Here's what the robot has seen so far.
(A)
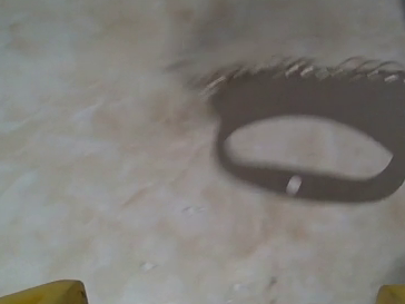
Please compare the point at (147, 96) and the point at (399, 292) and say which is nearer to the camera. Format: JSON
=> {"estimate": "point at (399, 292)"}
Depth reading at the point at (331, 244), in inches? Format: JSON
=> {"estimate_in": 16.6}
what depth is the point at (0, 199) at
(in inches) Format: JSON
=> {"estimate_in": 9.8}
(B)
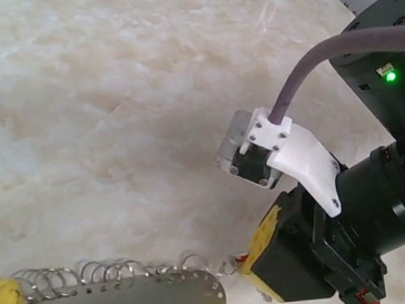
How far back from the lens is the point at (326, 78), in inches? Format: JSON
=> {"estimate_in": 23.3}
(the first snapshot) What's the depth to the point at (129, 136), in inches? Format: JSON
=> {"estimate_in": 11.9}
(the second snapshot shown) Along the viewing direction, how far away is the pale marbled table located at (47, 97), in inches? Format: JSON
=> {"estimate_in": 16.6}
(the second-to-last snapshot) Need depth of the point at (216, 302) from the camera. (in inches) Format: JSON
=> {"estimate_in": 13.0}
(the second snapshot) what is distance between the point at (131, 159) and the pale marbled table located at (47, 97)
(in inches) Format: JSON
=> {"estimate_in": 4.0}
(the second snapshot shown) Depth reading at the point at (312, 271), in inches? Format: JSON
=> {"estimate_in": 11.0}
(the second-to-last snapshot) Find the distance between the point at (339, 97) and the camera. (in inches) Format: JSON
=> {"estimate_in": 9.8}
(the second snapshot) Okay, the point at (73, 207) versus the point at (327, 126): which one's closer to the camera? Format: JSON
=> {"estimate": "point at (73, 207)"}
